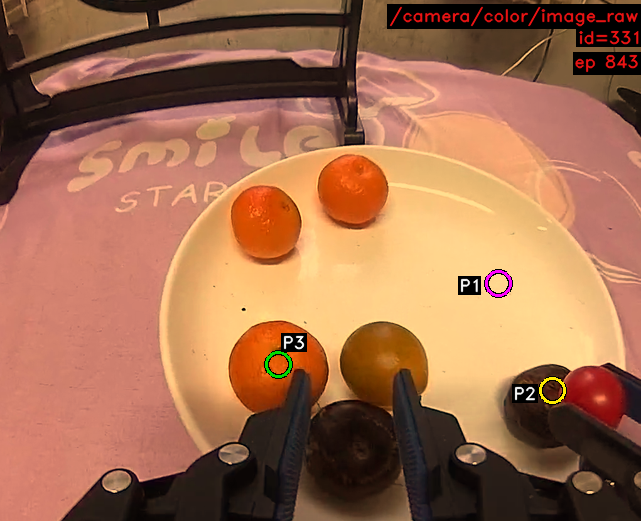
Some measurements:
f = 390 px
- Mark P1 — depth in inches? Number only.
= 9.1
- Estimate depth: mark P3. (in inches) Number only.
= 6.1
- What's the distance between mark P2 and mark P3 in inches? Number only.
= 5.1
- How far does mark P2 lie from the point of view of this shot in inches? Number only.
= 6.0
